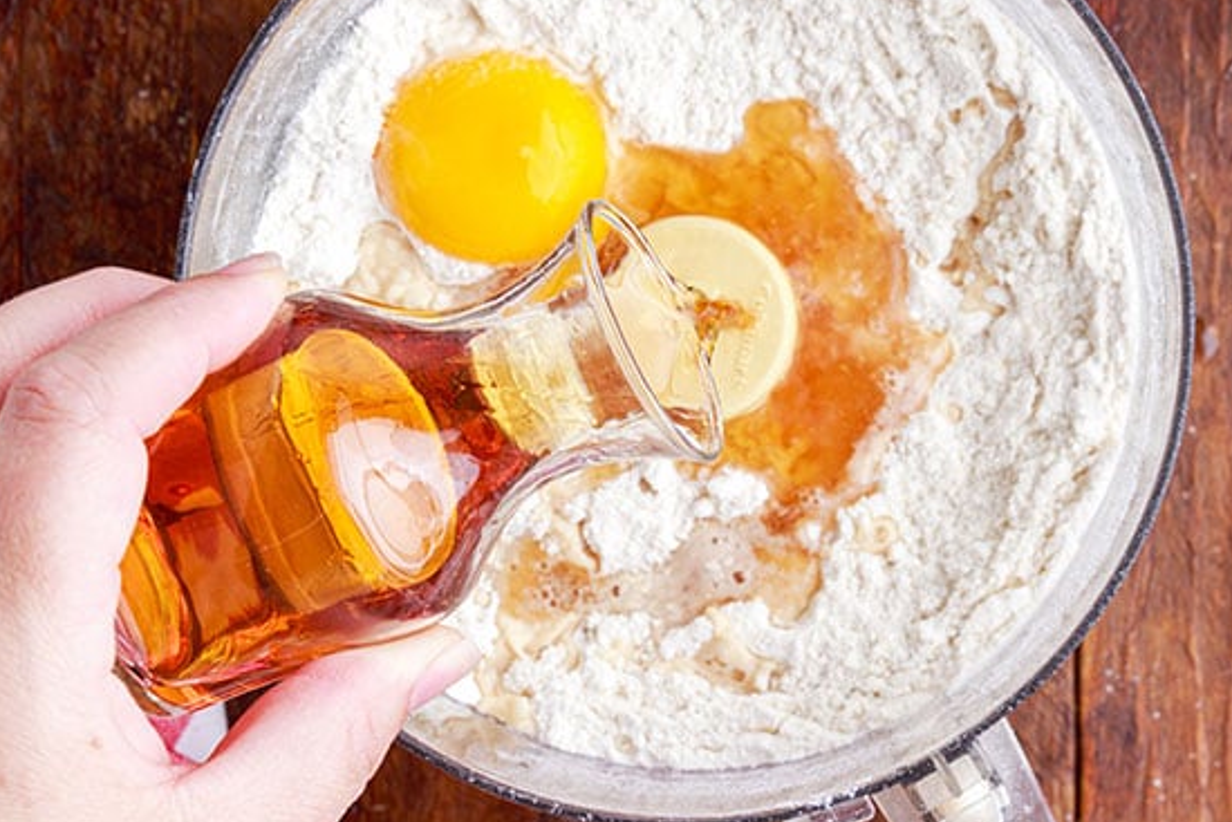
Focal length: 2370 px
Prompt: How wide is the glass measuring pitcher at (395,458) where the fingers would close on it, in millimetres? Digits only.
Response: 54

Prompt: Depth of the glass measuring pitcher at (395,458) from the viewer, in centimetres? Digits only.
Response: 37.2

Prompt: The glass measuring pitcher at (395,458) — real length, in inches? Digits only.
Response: 4.1

